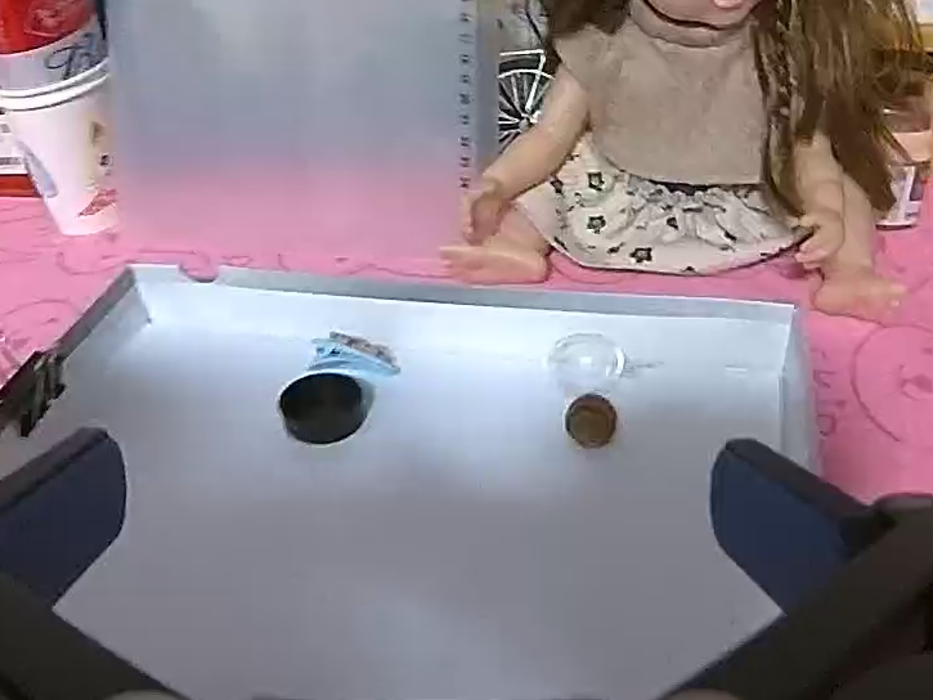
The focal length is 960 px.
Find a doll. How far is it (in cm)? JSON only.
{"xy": [734, 39], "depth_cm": 41.5}
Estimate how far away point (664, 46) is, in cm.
42.6
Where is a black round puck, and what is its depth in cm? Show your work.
Pixel: (326, 404)
Edge pixels: (279, 408), (366, 408)
Span in pixels = 366 - 279 = 87 px
Physical span ~ 3.5 cm
Distance = focal length * physical span / span in pixels = 960 * 3.5 / 87 = 38.6 cm
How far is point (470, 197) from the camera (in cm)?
46.5
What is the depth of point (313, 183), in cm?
50.4
